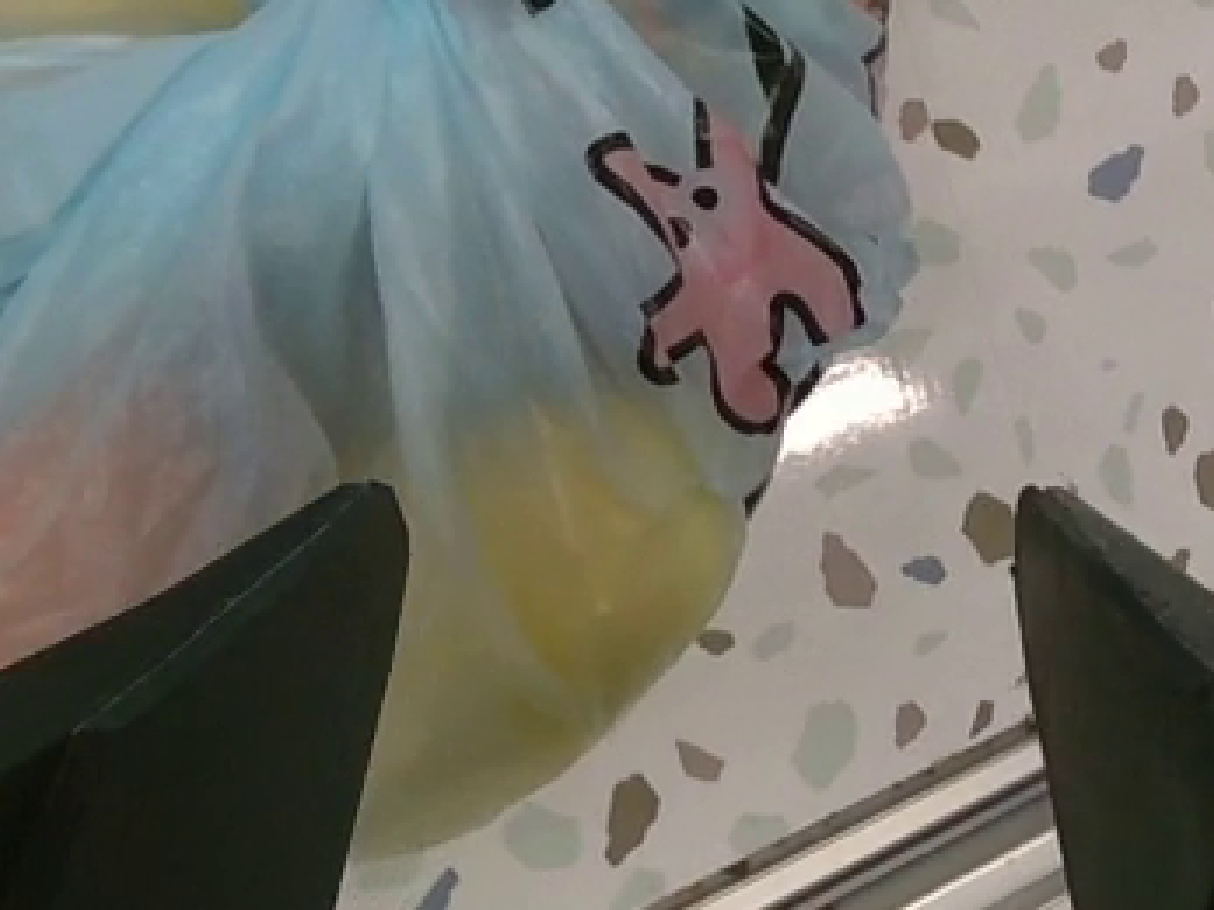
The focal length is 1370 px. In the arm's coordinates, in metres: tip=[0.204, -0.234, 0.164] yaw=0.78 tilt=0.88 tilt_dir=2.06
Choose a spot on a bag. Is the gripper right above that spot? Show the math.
Bag: pixel (239, 26)
Spot straight below the gripper: (615, 468)
Gap right in the image ≈ -0.048 m
Gap up in the image ≈ 0.058 m
Image right, in the arm's axes = (cos(yaw), sin(yaw)) = (cos(0.78), sin(0.78)) = (0.711, 0.703)
Image up, in the arm's axes = (-sin(yaw), cos(yaw)) = (-0.703, 0.711)
Move = gap right × image right + gap up × image up = -0.048 × (0.711, 0.703) + 0.058 × (-0.703, 0.711) = (-0.075, 0.007) m
New position = tip + move = (0.204, -0.234) + (-0.075, 0.007) = (0.129, -0.227) m
Distance to move = √((-0.075)² + 0.007²) = 0.075 m
Lined up (within 0.02 m)? 0.075 ≥ 0.02, so no
